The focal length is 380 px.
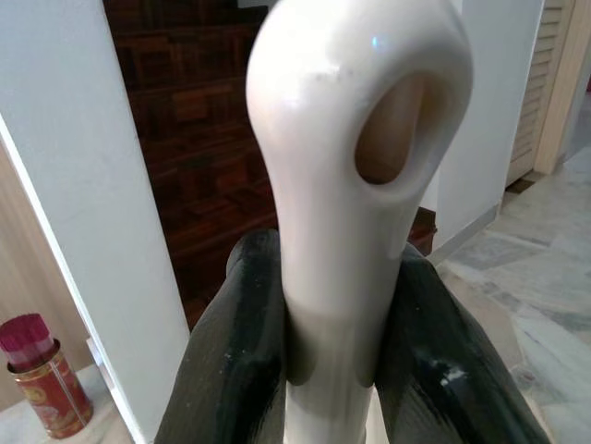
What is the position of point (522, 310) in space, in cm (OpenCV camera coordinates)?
(68.2, 27.1, 114.4)

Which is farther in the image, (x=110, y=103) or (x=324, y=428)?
(x=110, y=103)

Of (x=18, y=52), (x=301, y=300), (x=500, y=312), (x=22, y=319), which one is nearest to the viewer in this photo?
(x=301, y=300)

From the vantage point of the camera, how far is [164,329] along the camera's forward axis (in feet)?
2.225

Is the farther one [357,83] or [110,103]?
[110,103]

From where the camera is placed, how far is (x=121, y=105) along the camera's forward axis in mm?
513

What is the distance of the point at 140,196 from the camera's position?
57.4 centimetres

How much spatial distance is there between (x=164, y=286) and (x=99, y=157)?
0.244m

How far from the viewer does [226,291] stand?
0.224 feet

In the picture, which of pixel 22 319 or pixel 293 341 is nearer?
pixel 293 341

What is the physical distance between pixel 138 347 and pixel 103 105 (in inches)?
15.92

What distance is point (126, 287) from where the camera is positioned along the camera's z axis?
60.5cm

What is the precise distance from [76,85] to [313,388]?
526 mm

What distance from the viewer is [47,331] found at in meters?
0.832

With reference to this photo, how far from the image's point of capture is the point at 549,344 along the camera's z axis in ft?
3.343

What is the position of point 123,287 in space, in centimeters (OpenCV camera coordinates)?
(-28.0, 10.5, 60.2)

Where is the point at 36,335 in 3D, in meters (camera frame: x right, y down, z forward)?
(-0.565, 0.246, 0.811)

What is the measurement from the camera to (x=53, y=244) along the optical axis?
559 millimetres

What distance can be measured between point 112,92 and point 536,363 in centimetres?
111.8

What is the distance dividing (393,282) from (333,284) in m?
0.012

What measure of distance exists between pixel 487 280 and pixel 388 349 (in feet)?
4.516

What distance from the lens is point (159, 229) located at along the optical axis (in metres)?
0.613

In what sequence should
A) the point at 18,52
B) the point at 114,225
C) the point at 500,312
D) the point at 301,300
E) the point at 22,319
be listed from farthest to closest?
the point at 500,312, the point at 22,319, the point at 114,225, the point at 18,52, the point at 301,300
